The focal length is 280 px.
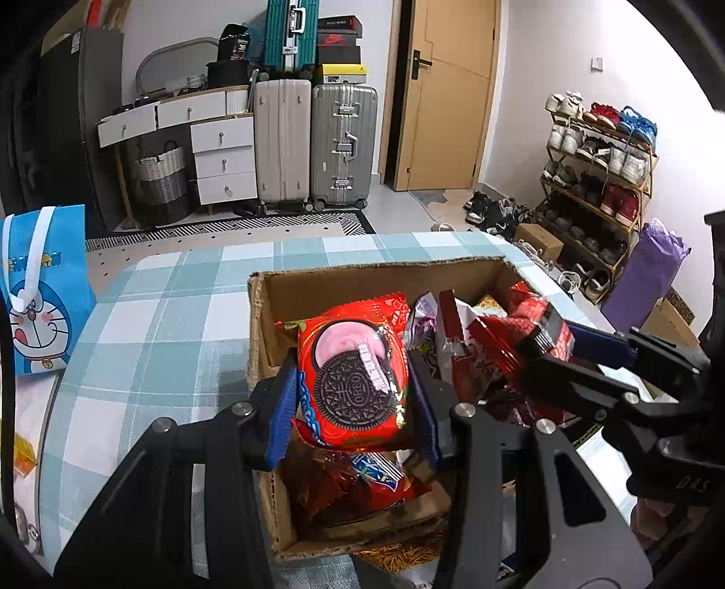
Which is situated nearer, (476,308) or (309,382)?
(309,382)

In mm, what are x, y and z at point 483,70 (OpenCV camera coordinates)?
(1045, -1720, 1583)

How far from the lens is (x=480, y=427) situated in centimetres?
6.6

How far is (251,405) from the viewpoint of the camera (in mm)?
77

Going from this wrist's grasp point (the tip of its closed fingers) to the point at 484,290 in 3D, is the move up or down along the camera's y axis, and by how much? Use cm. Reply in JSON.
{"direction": "up", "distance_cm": 2.9}

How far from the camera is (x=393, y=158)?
190.3 cm

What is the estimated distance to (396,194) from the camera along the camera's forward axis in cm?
190.8

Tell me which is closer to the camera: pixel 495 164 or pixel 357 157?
pixel 357 157

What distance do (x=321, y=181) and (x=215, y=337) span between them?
137.3 cm

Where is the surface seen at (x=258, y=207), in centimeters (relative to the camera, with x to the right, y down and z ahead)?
(-54.6, -43.2, 149.4)

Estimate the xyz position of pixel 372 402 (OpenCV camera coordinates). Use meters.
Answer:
(0.007, 0.042, 0.091)

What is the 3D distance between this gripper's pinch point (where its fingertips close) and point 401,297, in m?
0.04

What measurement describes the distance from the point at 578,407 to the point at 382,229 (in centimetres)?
143.0

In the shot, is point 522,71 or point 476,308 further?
point 522,71

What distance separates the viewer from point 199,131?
3.708 ft

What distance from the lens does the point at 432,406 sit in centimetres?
8.0

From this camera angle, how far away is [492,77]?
64.49 inches

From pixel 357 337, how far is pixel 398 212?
165.1 centimetres

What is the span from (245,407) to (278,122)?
1.48 meters

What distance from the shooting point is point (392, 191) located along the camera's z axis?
6.404ft

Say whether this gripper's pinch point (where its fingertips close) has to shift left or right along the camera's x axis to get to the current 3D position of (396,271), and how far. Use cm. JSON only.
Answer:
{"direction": "right", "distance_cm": 2.9}

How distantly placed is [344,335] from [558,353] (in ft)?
0.31

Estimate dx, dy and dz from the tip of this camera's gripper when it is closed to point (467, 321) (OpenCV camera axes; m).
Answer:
(0.070, -0.012, 0.030)

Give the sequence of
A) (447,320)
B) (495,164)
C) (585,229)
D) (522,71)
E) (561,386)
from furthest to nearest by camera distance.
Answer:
1. (495,164)
2. (522,71)
3. (585,229)
4. (447,320)
5. (561,386)

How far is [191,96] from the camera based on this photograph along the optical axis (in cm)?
100.7

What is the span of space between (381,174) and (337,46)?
107.2 cm

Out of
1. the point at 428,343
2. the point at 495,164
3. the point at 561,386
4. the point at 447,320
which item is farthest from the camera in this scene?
the point at 495,164
